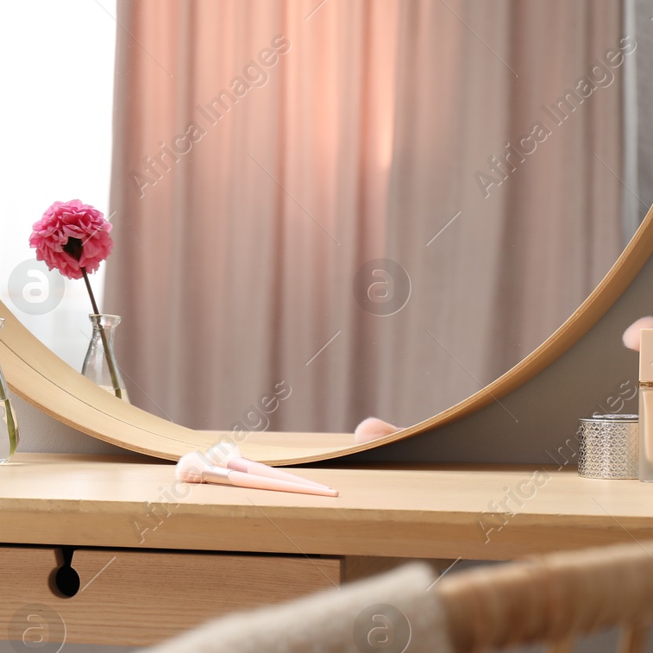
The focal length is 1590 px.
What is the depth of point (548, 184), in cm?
133.9
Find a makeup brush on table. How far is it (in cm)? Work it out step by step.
Position in the image: (235, 478)
Edge pixels: (177, 465), (337, 494)
Size in the image = sqrt((337 - 177)^2 + (494 - 465)^2) = 163 px
Real size ≈ 12.4 cm
Depth = focal length * real size / size in the image = 1590 * 12.4 / 163 = 121.0 cm
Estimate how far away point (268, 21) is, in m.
1.410
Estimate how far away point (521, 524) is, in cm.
106.6
